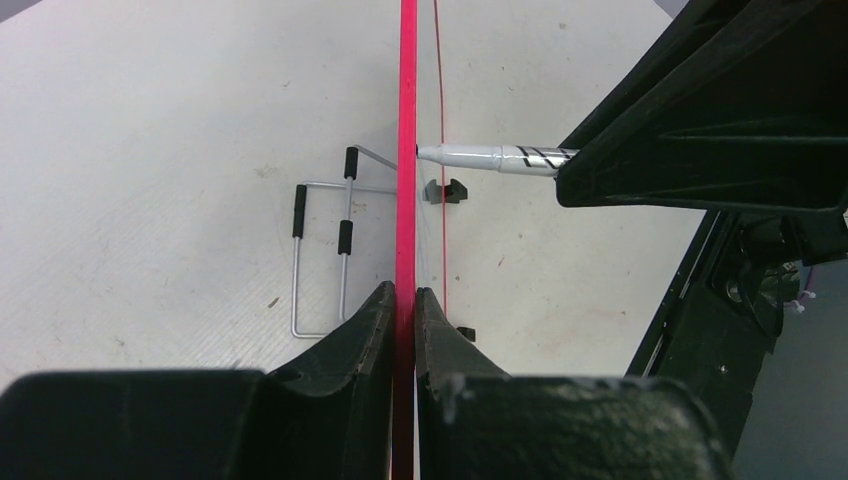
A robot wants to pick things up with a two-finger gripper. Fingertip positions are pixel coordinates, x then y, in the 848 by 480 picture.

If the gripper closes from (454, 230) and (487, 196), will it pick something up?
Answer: No

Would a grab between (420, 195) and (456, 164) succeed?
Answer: No

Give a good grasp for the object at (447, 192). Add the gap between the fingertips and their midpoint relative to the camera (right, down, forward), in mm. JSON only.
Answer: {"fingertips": [[442, 171], [450, 213]], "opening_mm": 48, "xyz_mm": [27, -58, 472]}

